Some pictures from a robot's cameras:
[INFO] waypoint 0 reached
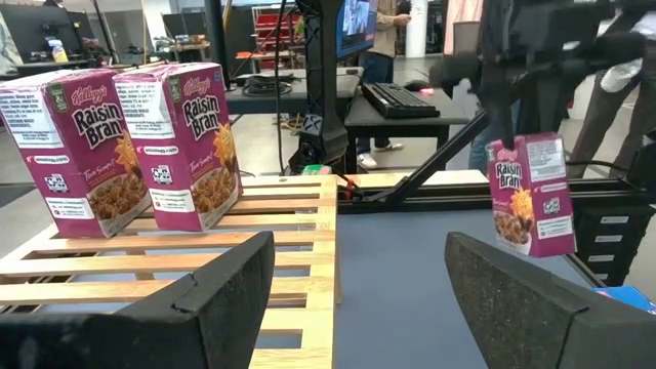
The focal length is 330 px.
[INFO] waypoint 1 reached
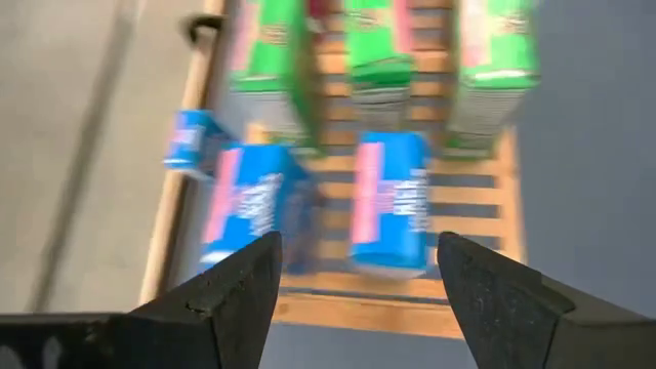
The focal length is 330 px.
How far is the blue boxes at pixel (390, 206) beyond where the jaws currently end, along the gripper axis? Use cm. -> 5.8cm
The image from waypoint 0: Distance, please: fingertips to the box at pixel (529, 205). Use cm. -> 27.9cm
